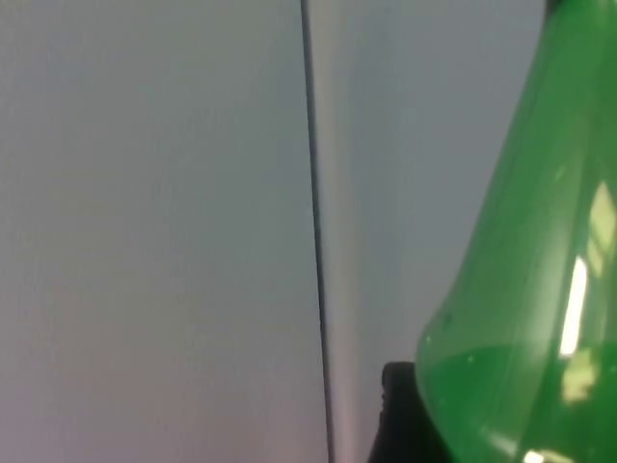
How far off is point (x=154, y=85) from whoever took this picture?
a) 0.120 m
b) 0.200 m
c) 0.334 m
b)
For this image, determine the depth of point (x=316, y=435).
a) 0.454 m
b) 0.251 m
b)
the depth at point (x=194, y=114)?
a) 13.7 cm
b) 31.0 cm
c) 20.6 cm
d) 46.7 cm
c)
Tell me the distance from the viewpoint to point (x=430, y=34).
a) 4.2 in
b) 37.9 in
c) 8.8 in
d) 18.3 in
c)
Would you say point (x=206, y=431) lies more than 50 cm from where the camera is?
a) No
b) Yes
a)
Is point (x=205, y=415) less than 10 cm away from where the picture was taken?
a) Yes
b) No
b)
